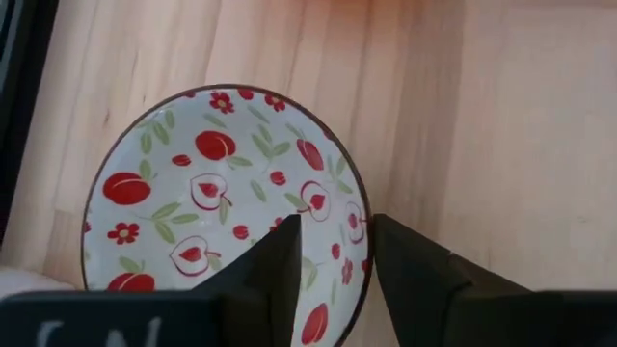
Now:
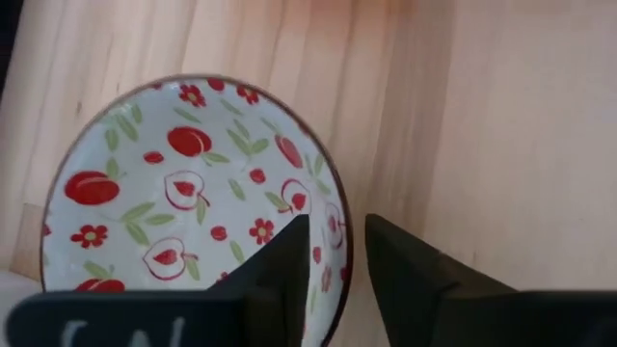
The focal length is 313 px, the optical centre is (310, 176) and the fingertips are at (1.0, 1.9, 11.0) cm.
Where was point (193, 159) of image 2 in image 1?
[217, 162]
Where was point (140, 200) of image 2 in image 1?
[168, 201]
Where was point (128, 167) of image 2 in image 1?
[159, 169]
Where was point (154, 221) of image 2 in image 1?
[181, 220]
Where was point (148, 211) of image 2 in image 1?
[176, 211]
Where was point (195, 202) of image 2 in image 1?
[218, 203]
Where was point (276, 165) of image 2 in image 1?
[296, 167]
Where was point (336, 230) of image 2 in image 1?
[357, 227]
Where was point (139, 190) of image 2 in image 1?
[168, 191]
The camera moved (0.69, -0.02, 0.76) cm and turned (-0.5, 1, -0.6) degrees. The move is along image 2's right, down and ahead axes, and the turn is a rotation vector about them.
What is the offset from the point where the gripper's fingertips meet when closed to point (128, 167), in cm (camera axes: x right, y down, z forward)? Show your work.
In image 1: (159, 169)
Lens distortion: small
Corrected for the turn = (159, 169) rotated by (0.5, -1, 0.6) degrees = (152, 165)
Parallax in x = 152 - 128 = 24 px
Pixels from centre = 152 - 310 = -158 px
Depth = (focal length * move right - pixels from centre * move ahead) / parallax = (313 * 0.69 - (-158) * 0.76) / 24 = (215.97 - (-120.08)) / 24 = 336.05 / 24 = 14.0 cm
Right of the camera = (x - centre x) * depth / focal length = (128 - 310) * 14.0 / 313 = -8.1 cm
Down from the camera = (y - centre y) * depth / focal length = (167 - 176) * 14.0 / 313 = -0.4 cm
From the fingertips = (right, down, depth) - fingertips = (-8.1, -0.4, 14.0) - (1.0, 1.9, 11.0) = (-9.1, -2.3, 3.0) cm
Is that point where the fingertips would close? no
